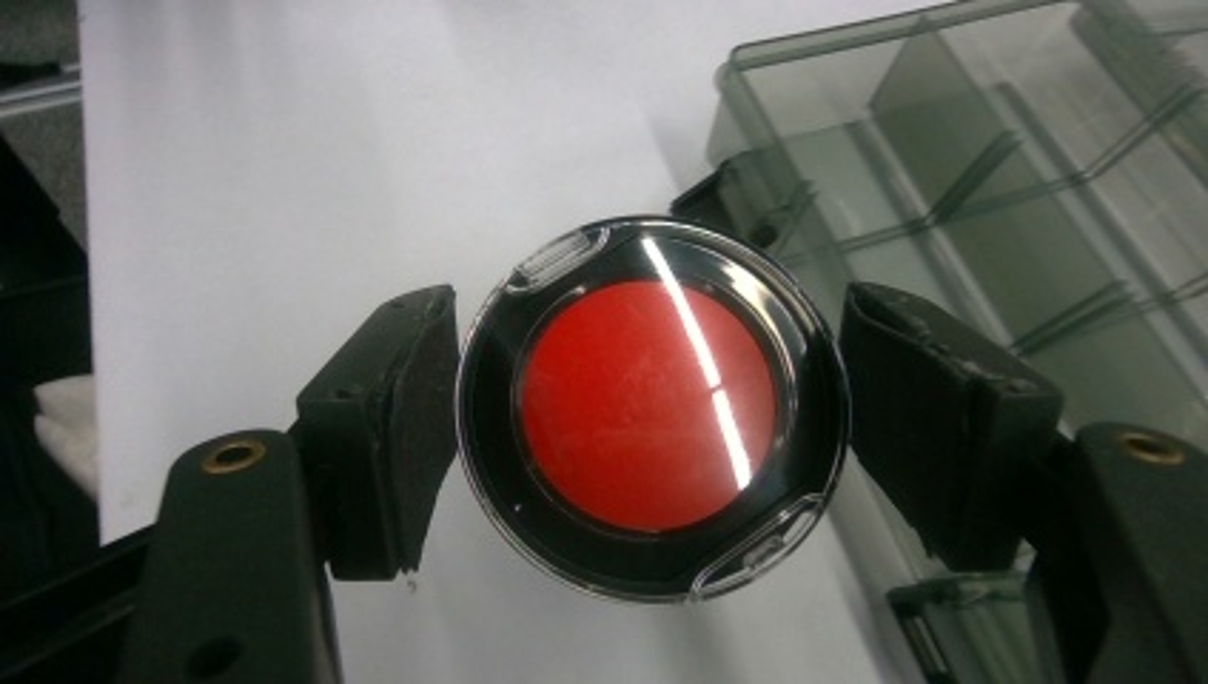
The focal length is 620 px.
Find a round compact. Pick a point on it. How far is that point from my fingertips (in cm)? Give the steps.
Where the fingertips would meet: pixel (652, 377), depth ≈ 11.2 cm
Round compact: pixel (651, 389), depth ≈ 8.5 cm
Ahead = object depth - fingertip depth = 8.5 - 11.2 = -2.7 cm
Right of the fingertips ≈ -0.2 cm
Down from the fingertips ≈ 0.0 cm
Straight-line distance = sqrt(ahead^2 + right^2 + down^2) = sqrt((-2.7)^2 + (-0.2)^2 + 0.0^2) = 2.7 cm
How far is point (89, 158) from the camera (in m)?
0.193
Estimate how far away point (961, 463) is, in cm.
7.5
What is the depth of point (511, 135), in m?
0.207
